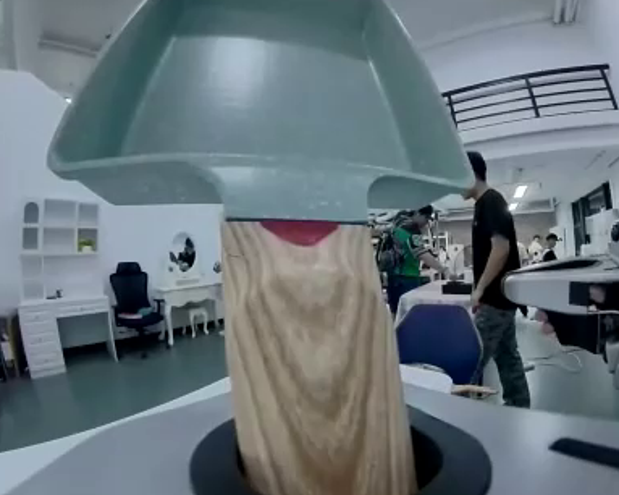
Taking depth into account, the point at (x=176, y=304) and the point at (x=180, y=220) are 4.3 feet apart.
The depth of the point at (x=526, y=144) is 8.4 feet.
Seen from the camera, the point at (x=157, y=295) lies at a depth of 10.1 feet.
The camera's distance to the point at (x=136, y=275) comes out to 9.5 feet.
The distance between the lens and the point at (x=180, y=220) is 11.7 feet.
